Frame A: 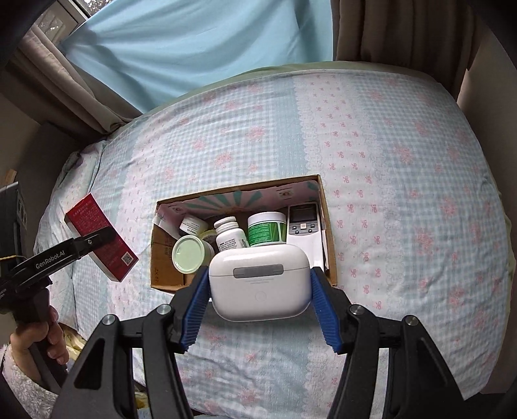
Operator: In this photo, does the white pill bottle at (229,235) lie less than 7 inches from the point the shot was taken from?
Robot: No.
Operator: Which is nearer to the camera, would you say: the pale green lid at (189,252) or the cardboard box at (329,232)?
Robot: The cardboard box.
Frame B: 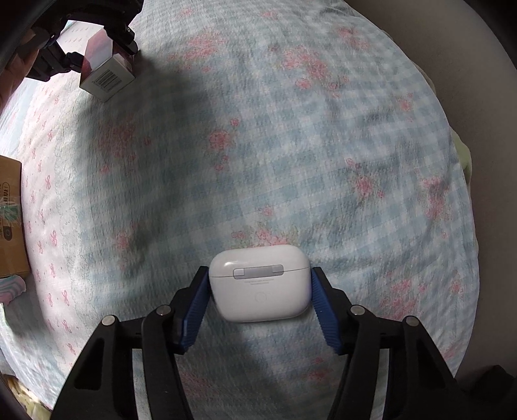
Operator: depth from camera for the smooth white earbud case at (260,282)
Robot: 3.9 inches.
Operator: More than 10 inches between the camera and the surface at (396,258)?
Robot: No.
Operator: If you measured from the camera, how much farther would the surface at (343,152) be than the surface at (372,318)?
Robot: 2.1 inches.
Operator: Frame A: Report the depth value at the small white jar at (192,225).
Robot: 14.7 inches.
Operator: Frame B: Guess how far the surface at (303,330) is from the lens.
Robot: 4.4 inches.
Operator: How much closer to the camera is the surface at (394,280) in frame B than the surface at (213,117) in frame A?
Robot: 16.3 inches.
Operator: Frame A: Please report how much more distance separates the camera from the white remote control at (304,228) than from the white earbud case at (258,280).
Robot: 8.6 inches.
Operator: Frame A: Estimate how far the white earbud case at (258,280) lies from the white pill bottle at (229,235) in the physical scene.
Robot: 8.4 inches.
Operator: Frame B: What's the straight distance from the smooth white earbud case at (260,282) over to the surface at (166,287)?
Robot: 2.6 inches.
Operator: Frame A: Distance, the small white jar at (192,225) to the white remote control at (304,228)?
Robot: 8.4 inches.
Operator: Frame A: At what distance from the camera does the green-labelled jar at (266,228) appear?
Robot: 12.4 inches.
